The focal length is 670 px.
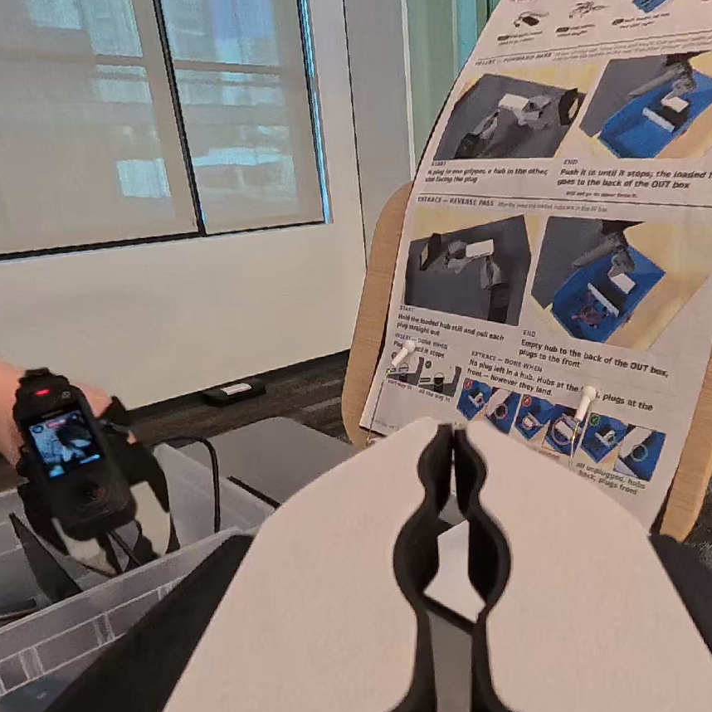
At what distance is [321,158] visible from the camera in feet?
12.20

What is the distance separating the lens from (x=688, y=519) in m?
0.36

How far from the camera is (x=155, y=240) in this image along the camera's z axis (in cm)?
329.4

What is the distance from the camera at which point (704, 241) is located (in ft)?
1.26

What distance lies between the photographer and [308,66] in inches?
143.54

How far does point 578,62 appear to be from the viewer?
50.7 cm

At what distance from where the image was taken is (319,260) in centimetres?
375.1

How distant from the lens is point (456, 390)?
20.32 inches

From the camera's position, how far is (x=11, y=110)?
2.93 metres
